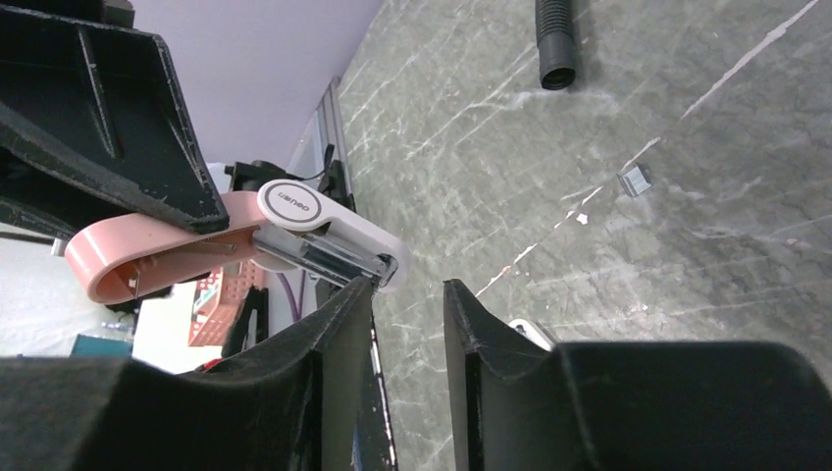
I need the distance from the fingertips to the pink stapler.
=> ~8.3 cm
